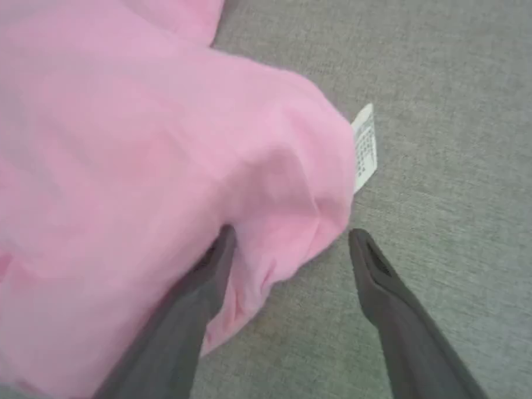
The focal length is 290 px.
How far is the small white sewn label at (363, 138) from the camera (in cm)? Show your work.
Physical size ≈ 3.6 cm
Edge pixels: (362, 108), (366, 182)
Size in pixels = √((366 − 362)² + (182 − 108)²) = 74 px
Depth = focal length × physical size / size in pixels = 290 × 3.6 / 74 = 14.1 cm
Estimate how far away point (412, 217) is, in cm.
12.4
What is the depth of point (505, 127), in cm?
12.8
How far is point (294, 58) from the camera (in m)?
0.147
